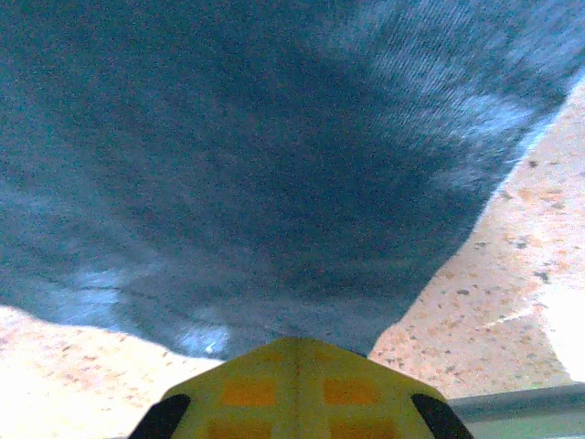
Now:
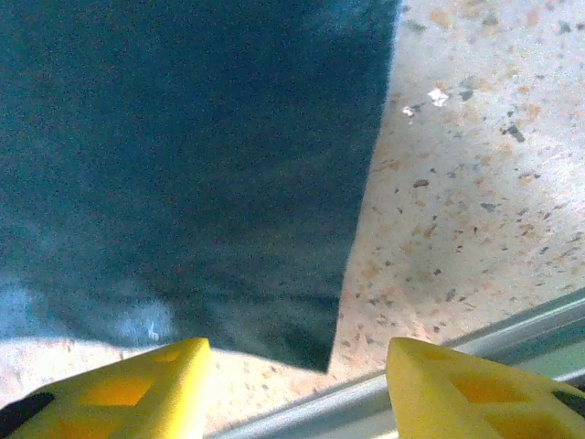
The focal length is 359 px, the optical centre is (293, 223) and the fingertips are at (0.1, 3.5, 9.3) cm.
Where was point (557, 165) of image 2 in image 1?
[563, 304]
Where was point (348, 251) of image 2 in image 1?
[389, 324]
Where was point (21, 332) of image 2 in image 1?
[94, 323]
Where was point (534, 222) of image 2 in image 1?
[532, 336]
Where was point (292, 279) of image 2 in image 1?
[337, 333]
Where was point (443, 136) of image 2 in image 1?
[493, 266]
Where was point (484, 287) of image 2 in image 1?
[476, 369]
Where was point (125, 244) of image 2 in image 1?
[221, 281]
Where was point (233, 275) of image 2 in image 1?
[293, 321]
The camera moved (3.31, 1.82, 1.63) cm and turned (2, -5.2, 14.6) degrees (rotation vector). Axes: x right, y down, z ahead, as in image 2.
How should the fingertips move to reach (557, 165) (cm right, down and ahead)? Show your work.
Same point in image 1: (563, 304)
Lens distortion: small
Without the rotation = (563, 304) rotated by (-2, 5.2, -14.6) degrees = (634, 243)
Disparity in y = 243 − 165 = 78 px
Pixels from centre = 243 − 223 = 20 px
Depth = (focal length × move down − pixels from centre × move ahead) ÷ disparity = (359 × 1.82 − 20 × 1.63) ÷ 78 = (653.38 − 32.6) ÷ 78 = 620.78 ÷ 78 = 8.0 cm
Right of the camera = (x − centre x) × depth ÷ focal length = (557 − 293) × 8.0 ÷ 359 = 5.9 cm
Down from the camera = (y − centre y) × depth ÷ focal length = (165 − 223) × 8.0 ÷ 359 = -1.3 cm
Offset = (right, down, depth) − fingertips = (5.9, -1.3, 8.0) − (0.1, 3.5, 9.3) = (5.8, -4.8, -1.3) cm
Between the fingers? no
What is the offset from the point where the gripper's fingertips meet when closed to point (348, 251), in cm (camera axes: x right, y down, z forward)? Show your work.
Same point in image 1: (389, 324)
Lens distortion: small
Without the rotation = (389, 324) rotated by (-2, 5.2, -14.6) degrees = (451, 308)
Disparity in x = 451 − 348 = 103 px
Pixels from centre = 451 − 293 = 158 px
Depth = (focal length × move right − pixels from centre × move ahead) ÷ disparity = (359 × 3.31 − 158 × 1.63) ÷ 103 = (1188.29 − 257.54) ÷ 103 = 930.75 ÷ 103 = 9.0 cm
Right of the camera = (x − centre x) × depth ÷ focal length = (348 − 293) × 9.0 ÷ 359 = 1.4 cm
Down from the camera = (y − centre y) × depth ÷ focal length = (251 − 223) × 9.0 ÷ 359 = 0.7 cm
Offset = (right, down, depth) − fingertips = (1.4, 0.7, 9.0) − (0.1, 3.5, 9.3) = (1.3, -2.8, -0.3) cm
Between the fingers? no
